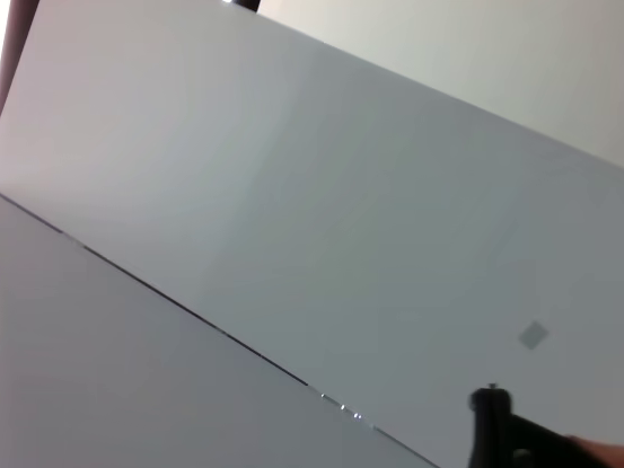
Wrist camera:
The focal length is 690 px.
estimated 3D distance, pixel 194,131 to pixel 146,268: 209 mm
estimated 3D distance, pixel 529,328 to pixel 494,319: 39 mm
estimated 3D distance, pixel 446,232 to pixel 238,11: 397 mm
camera distance pixel 146,268 minus pixel 446,232: 153 mm
depth of pixel 45,434: 678 mm
pixel 529,328 distance from viewpoint: 796 mm
pixel 494,319 distance from lens: 809 mm
depth reading for pixel 238,11: 910 mm
